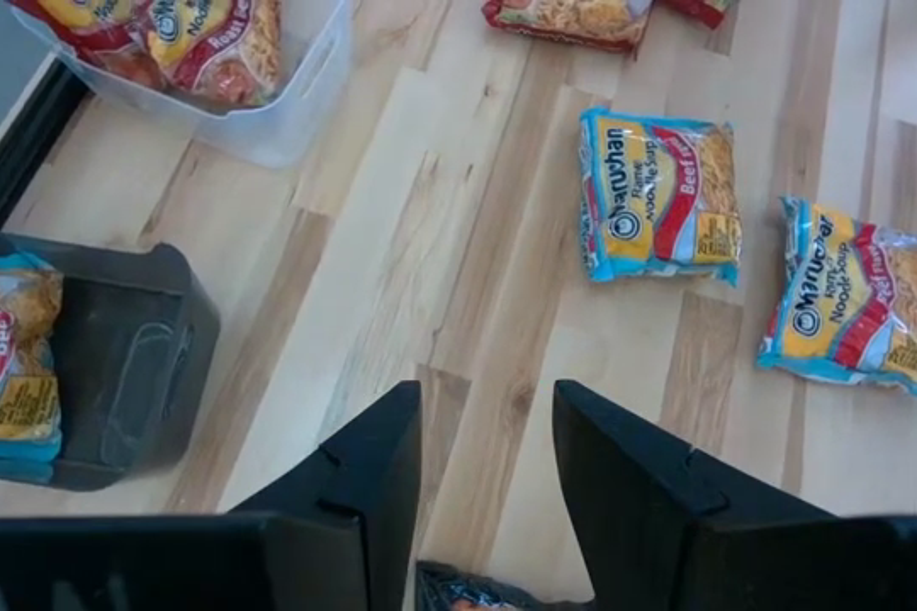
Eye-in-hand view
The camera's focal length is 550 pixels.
sideways offset of the packet seen at (856, 321) from fingertips: Right 281 mm.
the dark bin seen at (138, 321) lateral side vs the fingertips: Left.
